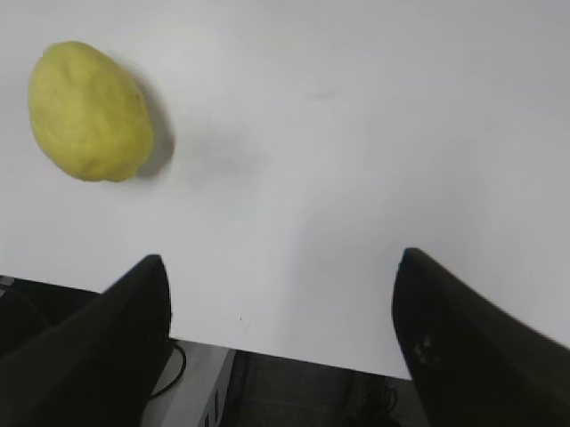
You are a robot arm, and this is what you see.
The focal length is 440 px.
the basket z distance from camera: Basket not found.
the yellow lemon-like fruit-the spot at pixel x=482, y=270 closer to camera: The yellow lemon-like fruit.
